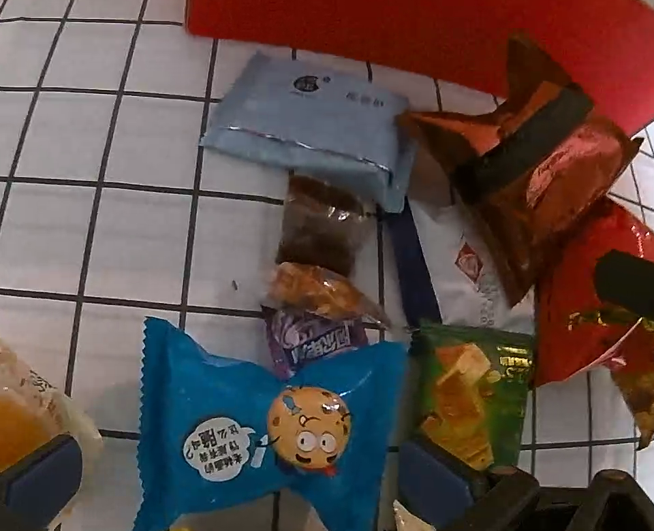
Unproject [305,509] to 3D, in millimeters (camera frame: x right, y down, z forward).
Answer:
(-6, 86, 167)

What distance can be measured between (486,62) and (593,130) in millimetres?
71

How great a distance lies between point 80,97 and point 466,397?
198 millimetres

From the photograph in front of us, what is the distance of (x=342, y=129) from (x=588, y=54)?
5.51 inches

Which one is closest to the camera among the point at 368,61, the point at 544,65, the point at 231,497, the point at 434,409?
the point at 231,497

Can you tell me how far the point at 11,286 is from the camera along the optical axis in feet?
0.53

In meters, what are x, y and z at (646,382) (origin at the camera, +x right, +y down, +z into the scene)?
(0.139, 0.044, 0.184)

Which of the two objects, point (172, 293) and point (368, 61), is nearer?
point (172, 293)

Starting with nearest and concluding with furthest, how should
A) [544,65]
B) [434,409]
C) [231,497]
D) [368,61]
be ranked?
1. [231,497]
2. [434,409]
3. [544,65]
4. [368,61]

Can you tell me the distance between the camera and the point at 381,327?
0.19 meters

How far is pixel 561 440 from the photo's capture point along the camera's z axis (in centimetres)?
20.9

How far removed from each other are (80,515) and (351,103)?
189 mm

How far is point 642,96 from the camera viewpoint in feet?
0.80

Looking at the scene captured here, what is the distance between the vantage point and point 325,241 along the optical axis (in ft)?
0.59

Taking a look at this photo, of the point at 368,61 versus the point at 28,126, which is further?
the point at 368,61

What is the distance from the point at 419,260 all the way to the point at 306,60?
112mm

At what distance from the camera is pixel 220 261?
0.19 metres

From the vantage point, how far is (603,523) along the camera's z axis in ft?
0.25

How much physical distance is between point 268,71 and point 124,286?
11.3 cm

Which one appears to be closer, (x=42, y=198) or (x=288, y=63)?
(x=42, y=198)

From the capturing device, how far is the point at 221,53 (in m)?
0.22

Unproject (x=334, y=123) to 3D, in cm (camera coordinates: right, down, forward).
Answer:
(0.4, -5.8, 20.3)

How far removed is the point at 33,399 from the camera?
125 mm
